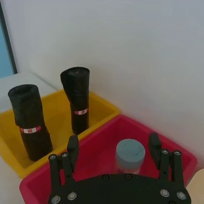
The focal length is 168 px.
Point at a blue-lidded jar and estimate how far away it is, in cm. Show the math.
Position in the image: (129, 153)
Opposite edges: (115, 154), (144, 157)
Size in the image = √((144 − 115)² + (157 − 154)²) = 29 px
Real size ≈ 4.7 cm
Distance = focal length × real size ÷ size in the image = 168 × 4.7 ÷ 29 = 27.2 cm
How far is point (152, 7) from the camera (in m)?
0.265
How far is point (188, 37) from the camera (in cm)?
24.5
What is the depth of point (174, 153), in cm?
14.4
